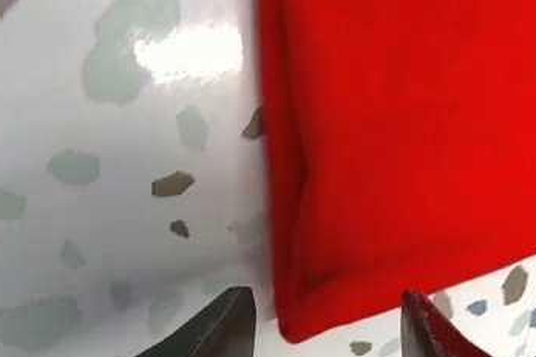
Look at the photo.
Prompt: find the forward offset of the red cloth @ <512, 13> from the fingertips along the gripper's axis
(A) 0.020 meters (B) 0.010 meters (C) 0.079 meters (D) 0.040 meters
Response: C

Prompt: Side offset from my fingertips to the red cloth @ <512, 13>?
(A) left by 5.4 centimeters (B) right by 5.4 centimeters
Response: B

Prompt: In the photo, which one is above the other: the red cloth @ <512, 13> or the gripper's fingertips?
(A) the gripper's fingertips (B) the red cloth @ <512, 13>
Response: B

